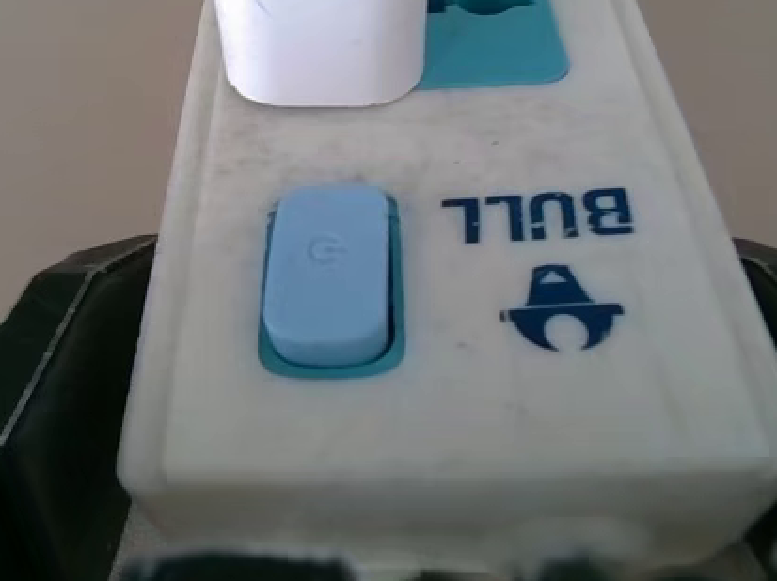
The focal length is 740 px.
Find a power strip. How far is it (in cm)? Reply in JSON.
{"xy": [587, 397], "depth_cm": 6.4}
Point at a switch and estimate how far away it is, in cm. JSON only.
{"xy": [324, 316], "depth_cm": 6.8}
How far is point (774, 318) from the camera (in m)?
0.072
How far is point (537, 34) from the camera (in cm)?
9.1
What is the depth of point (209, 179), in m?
0.082
